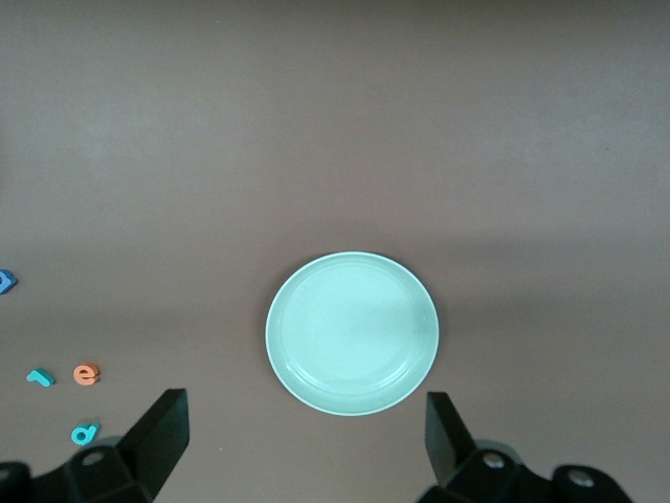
Operator: Check whether the width of the blue plate is under 300 millimetres. True or false?
Robot: True.
